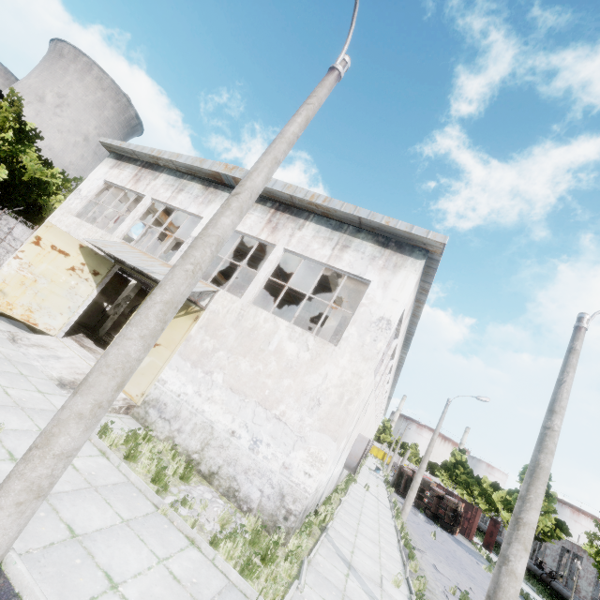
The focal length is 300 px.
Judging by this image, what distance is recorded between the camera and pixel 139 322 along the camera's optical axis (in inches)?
150

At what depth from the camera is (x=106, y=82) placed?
7162 cm

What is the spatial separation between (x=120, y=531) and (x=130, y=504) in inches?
33.5

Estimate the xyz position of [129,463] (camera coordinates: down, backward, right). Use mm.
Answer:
(4000, -7336, -4161)

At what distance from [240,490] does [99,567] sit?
4.73 meters

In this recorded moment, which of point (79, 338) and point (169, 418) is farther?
point (79, 338)

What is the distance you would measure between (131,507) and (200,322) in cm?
629

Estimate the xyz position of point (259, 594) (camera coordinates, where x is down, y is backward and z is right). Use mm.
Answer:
(5233, -5324, -724)

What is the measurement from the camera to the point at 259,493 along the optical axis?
845cm

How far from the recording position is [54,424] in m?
3.41

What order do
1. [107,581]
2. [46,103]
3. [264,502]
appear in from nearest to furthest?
[107,581] → [264,502] → [46,103]

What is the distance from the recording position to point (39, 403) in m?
7.68

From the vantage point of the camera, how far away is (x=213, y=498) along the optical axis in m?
8.13

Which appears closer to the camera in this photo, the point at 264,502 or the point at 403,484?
the point at 264,502

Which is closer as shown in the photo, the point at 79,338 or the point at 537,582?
the point at 79,338

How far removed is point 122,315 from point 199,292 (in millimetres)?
13845

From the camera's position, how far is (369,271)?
34.8 ft

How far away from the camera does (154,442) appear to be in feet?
31.0

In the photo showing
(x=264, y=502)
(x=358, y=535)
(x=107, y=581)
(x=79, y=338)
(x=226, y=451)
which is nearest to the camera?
(x=107, y=581)

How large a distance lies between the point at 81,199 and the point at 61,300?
6.93m

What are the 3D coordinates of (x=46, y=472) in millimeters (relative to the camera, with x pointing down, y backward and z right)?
(1931, -3350, -2831)

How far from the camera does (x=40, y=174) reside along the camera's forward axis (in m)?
20.6

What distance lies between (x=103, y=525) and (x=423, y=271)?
37.4 feet
